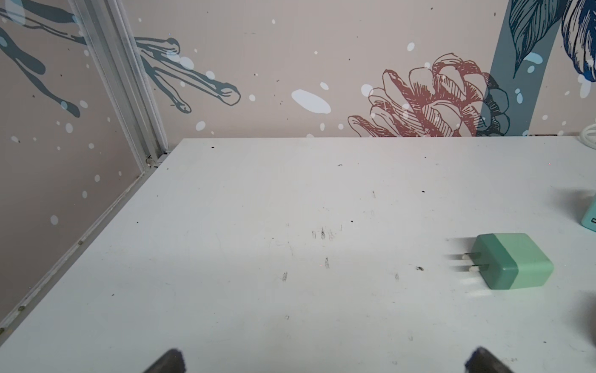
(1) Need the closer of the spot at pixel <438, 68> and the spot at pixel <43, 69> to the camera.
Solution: the spot at pixel <43, 69>
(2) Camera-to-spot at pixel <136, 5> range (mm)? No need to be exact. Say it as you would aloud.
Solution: four hundred twenty-five millimetres
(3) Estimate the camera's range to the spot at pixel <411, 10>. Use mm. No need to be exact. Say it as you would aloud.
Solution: three hundred ninety-eight millimetres
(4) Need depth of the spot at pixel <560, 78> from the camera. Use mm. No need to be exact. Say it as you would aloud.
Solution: four hundred nineteen millimetres
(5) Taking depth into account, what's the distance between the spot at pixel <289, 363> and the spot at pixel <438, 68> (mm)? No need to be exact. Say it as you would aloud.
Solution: four hundred thirty-two millimetres
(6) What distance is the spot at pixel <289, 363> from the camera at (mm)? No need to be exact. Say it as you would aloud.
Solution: one hundred ninety-five millimetres
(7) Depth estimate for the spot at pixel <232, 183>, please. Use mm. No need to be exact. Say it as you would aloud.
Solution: three hundred eighty-three millimetres
